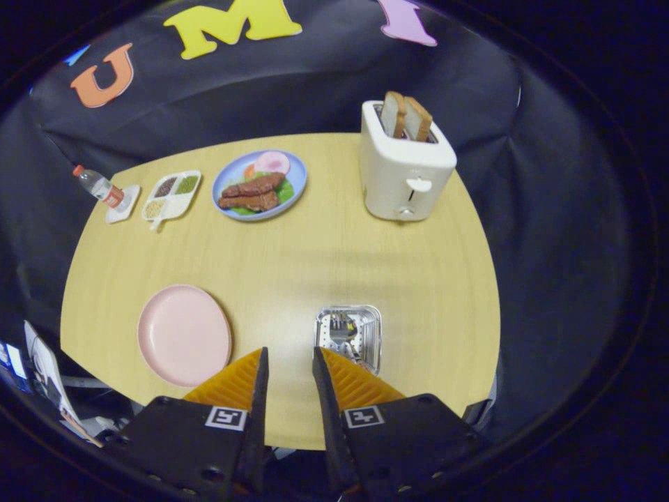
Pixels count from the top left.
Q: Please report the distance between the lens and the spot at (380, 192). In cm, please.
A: 34.2 centimetres
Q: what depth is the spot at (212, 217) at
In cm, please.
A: 42.3 centimetres
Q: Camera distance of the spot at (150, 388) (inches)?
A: 9.8 inches
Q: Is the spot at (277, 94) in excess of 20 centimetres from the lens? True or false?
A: true
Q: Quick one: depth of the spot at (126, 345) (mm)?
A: 283 millimetres
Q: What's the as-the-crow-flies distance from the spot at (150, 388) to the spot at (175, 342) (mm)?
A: 161 millimetres
